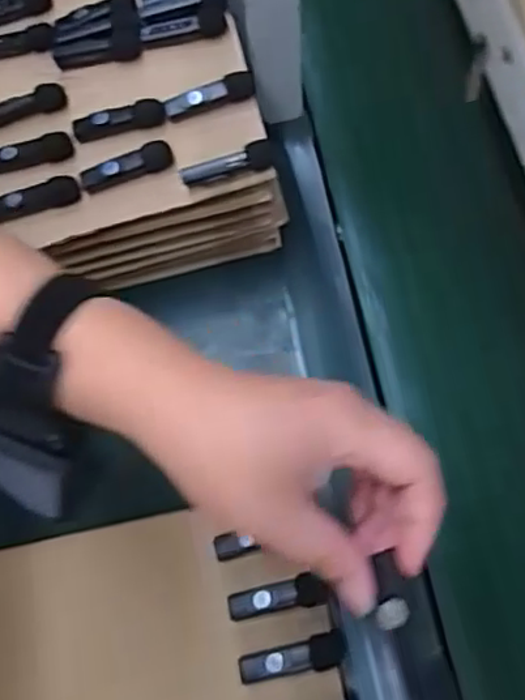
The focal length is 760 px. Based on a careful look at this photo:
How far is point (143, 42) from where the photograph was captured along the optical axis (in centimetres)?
53.8

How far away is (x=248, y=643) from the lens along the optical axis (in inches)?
20.68

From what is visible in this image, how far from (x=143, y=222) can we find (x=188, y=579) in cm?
23.8

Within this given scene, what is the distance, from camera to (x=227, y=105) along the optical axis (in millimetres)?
520

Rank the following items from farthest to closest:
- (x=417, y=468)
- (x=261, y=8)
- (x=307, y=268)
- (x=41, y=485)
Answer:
(x=307, y=268) > (x=261, y=8) > (x=41, y=485) > (x=417, y=468)

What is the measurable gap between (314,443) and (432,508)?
0.054 metres

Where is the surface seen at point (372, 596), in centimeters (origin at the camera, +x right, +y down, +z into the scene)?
(4.5, 9.5, 33.0)

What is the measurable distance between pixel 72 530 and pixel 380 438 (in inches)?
12.53

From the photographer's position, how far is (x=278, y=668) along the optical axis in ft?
1.687

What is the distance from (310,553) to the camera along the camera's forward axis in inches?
12.82

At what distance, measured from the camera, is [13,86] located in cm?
56.1

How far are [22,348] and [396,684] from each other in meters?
0.346

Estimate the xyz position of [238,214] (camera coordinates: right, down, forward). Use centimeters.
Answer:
(-1.7, -9.9, 54.1)

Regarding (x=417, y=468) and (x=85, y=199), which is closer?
(x=417, y=468)

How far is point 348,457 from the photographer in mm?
317

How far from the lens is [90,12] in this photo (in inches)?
21.33

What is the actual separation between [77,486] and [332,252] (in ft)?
1.058

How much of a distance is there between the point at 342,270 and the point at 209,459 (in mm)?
321

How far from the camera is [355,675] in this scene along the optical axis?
54.4 centimetres

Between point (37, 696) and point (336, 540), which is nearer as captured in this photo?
point (336, 540)

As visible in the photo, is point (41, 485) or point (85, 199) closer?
point (41, 485)

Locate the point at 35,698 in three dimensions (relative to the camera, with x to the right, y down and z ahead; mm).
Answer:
(-142, 212, 545)

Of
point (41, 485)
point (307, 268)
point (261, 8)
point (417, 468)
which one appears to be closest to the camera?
point (417, 468)
